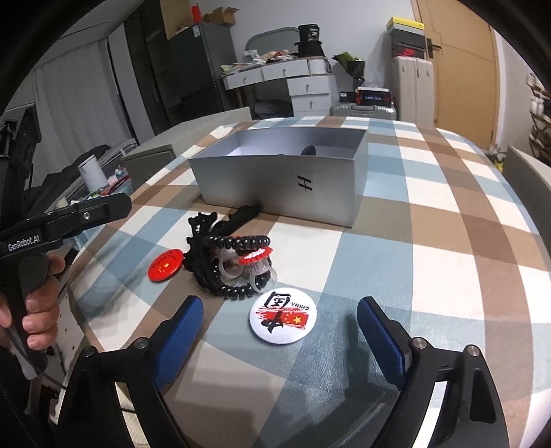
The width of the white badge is 1.7 inches.
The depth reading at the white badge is 4.9 inches.
